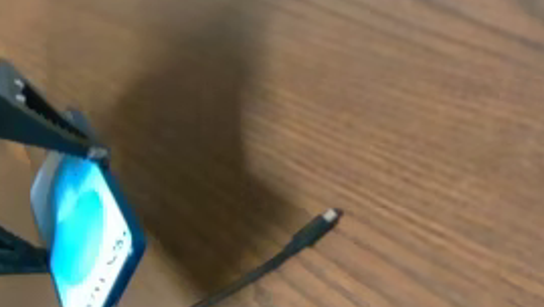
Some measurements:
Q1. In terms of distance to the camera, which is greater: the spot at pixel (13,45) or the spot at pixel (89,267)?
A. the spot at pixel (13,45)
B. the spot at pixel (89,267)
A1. A. the spot at pixel (13,45)

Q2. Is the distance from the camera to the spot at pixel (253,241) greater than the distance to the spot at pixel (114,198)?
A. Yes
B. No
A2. A. Yes

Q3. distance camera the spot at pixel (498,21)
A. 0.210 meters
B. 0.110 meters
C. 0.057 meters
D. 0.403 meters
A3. D. 0.403 meters

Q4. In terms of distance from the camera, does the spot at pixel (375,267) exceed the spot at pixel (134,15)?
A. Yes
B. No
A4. B. No

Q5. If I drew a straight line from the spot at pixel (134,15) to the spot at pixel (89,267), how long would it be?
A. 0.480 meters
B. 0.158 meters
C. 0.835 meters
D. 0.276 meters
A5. D. 0.276 meters

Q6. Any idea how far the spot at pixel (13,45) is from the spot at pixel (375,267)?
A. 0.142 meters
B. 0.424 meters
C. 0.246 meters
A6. B. 0.424 meters

